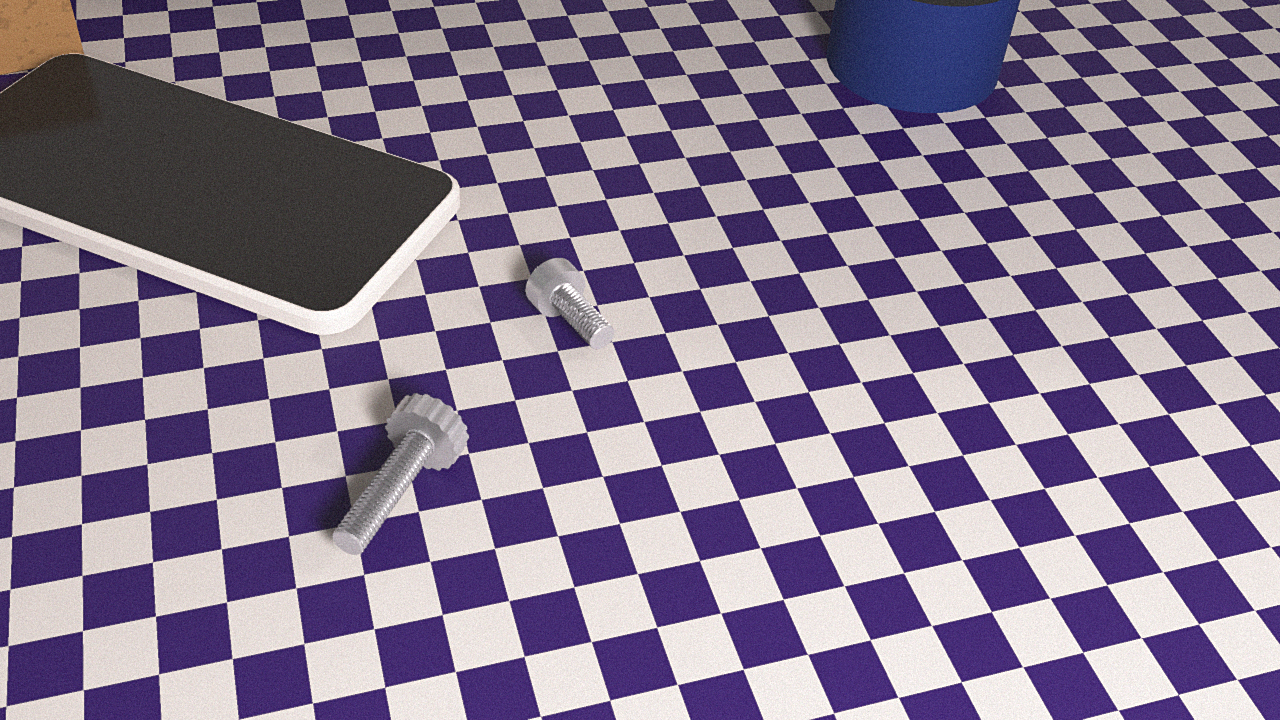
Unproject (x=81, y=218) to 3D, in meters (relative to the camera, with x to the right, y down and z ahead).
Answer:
(-0.156, -0.039, 0.378)

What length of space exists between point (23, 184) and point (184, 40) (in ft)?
0.314

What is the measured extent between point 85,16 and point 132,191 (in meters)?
0.116

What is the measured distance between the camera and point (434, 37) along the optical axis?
0.470 m

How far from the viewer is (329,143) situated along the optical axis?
409 millimetres

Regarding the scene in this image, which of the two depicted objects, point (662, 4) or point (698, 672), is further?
point (662, 4)

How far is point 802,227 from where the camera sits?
406mm

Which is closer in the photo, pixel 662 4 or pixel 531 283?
pixel 531 283

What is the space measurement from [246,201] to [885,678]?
22.2cm

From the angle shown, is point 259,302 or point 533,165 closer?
point 259,302

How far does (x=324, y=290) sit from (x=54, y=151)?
105mm

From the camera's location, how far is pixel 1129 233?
1.354 feet

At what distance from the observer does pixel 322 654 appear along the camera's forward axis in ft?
0.958

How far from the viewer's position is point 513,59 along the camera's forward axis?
463 millimetres

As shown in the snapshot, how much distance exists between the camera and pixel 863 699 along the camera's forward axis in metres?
0.291

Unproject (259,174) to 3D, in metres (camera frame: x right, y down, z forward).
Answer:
(-0.111, -0.054, 0.397)

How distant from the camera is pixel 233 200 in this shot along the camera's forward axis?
0.387 m
